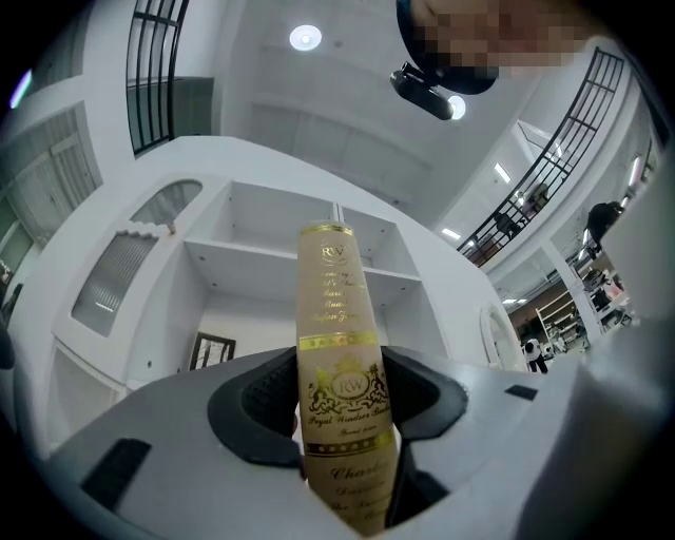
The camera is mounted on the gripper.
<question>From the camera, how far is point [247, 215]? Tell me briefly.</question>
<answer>The estimated depth of point [247, 215] from the camera is 58.3 cm.</answer>
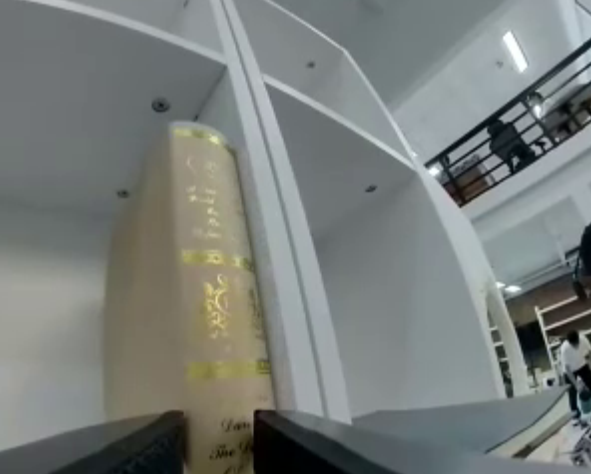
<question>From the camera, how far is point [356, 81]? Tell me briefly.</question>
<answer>The estimated depth of point [356, 81] from the camera is 51.3 cm.</answer>
